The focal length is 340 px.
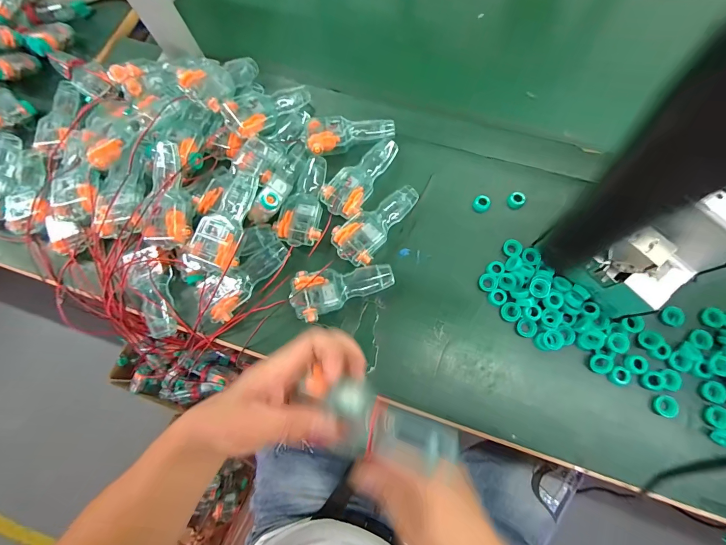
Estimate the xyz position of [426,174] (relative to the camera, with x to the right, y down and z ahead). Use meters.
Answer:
(0.089, -0.136, 0.470)

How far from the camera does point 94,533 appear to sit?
28.6cm

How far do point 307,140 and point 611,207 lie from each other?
0.385 metres

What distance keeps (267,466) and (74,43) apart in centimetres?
73.0

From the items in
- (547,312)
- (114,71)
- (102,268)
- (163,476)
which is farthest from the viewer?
(114,71)

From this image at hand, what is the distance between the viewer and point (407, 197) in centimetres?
44.6

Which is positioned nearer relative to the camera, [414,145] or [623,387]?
[623,387]

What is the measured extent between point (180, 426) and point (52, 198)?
13.93 inches

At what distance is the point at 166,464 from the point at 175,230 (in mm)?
250

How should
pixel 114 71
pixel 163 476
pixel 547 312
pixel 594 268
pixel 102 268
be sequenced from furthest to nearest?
pixel 114 71 → pixel 102 268 → pixel 547 312 → pixel 594 268 → pixel 163 476

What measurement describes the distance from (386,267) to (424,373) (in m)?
0.133

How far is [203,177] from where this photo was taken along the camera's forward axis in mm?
475

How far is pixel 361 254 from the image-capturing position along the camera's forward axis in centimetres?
42.0

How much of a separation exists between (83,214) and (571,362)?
620 millimetres

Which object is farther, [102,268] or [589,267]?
[102,268]

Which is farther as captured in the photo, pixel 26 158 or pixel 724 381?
pixel 26 158

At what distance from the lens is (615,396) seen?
1.227ft

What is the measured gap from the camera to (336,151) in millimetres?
469

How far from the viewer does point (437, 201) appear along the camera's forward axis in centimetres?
45.9

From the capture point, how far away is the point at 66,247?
447 millimetres

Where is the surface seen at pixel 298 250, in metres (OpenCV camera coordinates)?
(-0.082, -0.028, 0.443)

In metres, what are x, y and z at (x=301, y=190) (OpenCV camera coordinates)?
(-0.082, -0.109, 0.457)

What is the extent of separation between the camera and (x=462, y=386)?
390 millimetres
